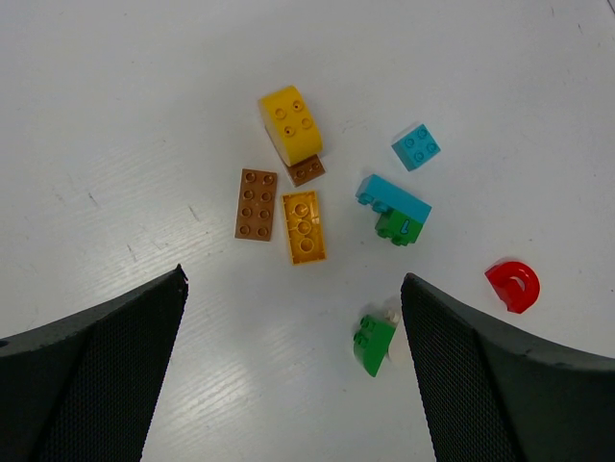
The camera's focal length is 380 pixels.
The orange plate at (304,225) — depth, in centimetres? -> 34.5
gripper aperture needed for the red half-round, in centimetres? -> 4.2
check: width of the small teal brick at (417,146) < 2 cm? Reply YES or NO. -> NO
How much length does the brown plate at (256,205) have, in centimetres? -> 6.2
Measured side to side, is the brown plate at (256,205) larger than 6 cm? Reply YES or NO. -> NO
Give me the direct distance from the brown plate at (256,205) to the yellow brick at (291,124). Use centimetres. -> 7.9
